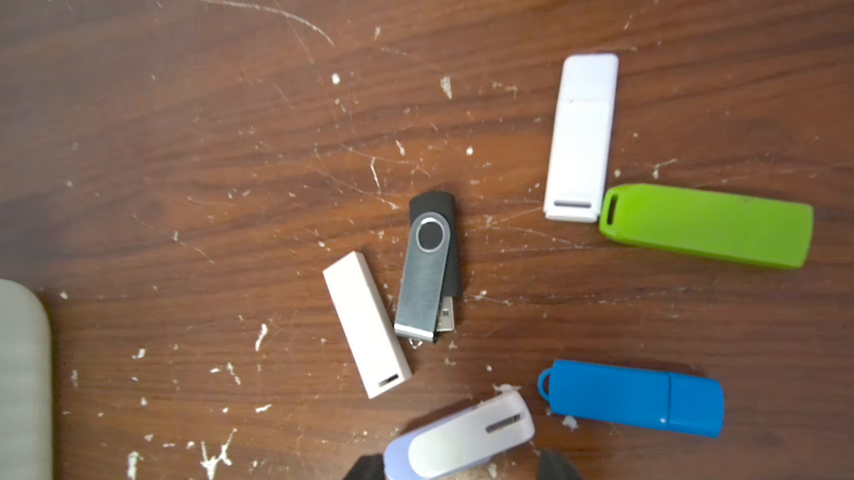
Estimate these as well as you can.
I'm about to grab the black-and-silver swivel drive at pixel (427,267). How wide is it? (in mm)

23 millimeters

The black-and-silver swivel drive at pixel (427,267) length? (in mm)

57 millimeters

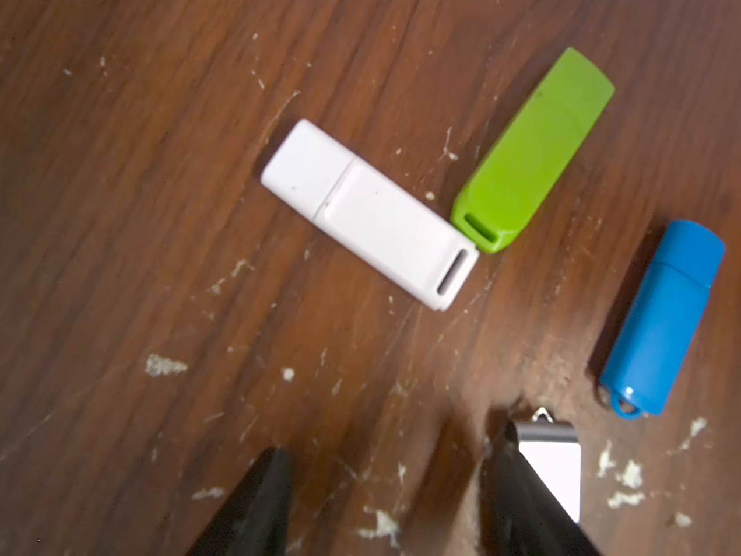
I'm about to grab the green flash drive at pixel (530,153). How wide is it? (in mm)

19 millimeters

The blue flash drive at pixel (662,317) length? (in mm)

57 millimeters

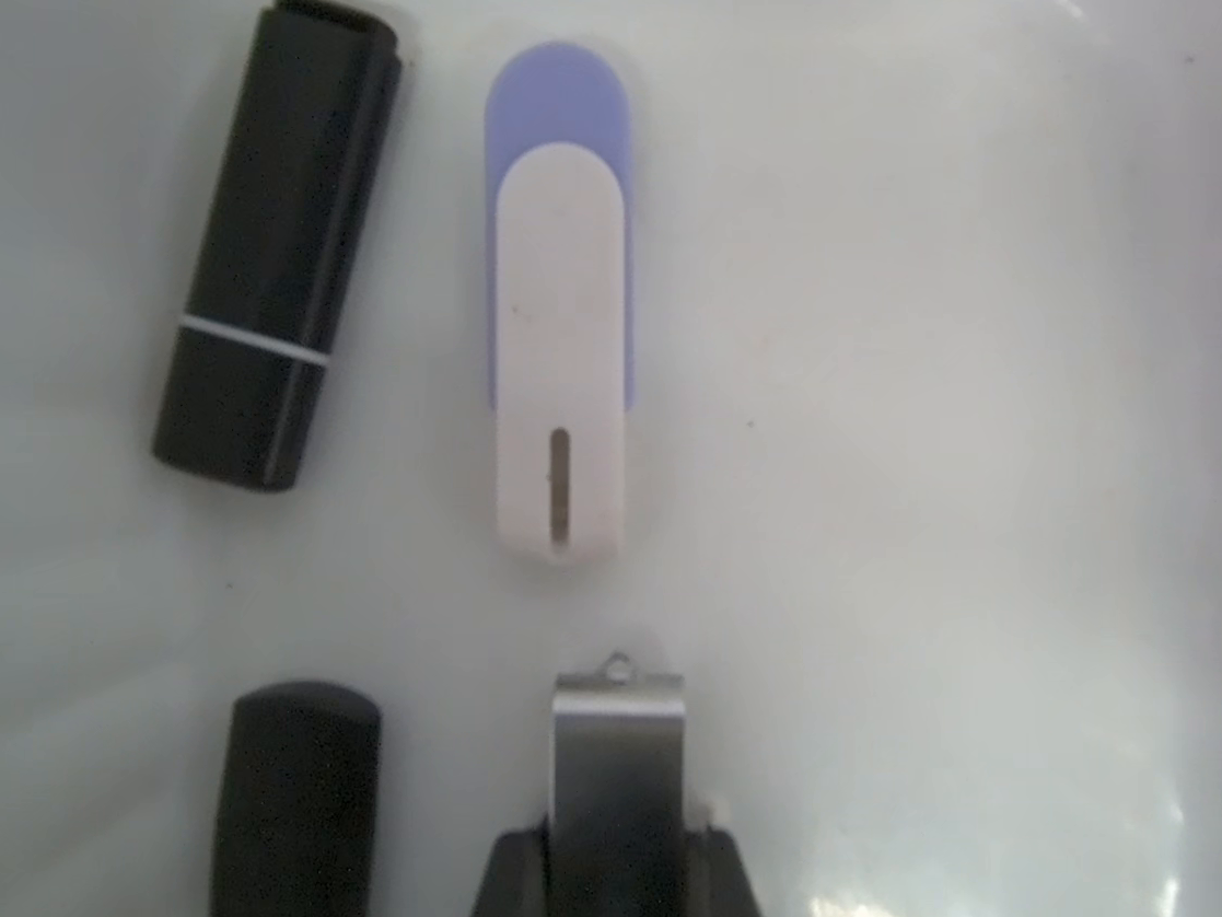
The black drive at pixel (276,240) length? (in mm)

57 millimeters

